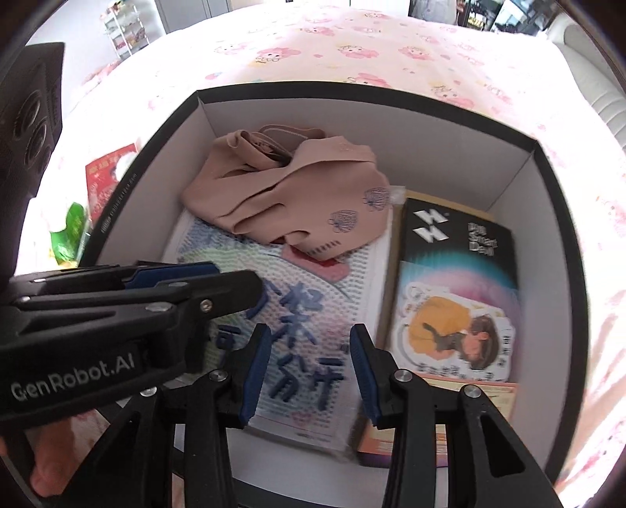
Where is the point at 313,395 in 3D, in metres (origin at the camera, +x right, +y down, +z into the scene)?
(0.002, 0.076, 0.129)

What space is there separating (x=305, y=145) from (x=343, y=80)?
228mm

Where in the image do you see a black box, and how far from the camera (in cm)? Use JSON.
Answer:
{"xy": [351, 86], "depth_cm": 14.0}

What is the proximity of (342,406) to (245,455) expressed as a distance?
9.2cm

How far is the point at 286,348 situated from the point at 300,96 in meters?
0.185

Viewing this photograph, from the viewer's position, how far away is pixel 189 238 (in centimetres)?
17.4

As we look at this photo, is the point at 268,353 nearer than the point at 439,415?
No

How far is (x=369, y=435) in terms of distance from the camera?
111 millimetres

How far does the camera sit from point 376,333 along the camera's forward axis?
0.138 meters

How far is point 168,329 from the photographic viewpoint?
0.207 feet

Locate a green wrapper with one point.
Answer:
(71, 233)

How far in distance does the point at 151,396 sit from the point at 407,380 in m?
0.087

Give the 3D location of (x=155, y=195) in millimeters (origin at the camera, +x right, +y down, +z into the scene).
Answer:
(-125, -58, 160)

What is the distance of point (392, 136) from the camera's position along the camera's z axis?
0.555 ft

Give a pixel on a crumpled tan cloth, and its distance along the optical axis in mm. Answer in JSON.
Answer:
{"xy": [297, 199], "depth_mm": 167}

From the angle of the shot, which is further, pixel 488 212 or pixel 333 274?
pixel 488 212

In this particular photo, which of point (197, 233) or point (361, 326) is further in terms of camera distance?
point (197, 233)

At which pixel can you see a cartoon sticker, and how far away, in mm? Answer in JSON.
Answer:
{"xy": [443, 324], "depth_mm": 130}

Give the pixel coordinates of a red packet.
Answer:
[107, 172]

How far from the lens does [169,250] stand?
0.174m

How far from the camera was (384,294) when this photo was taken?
14.7 cm

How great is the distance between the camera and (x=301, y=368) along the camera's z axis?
134 millimetres
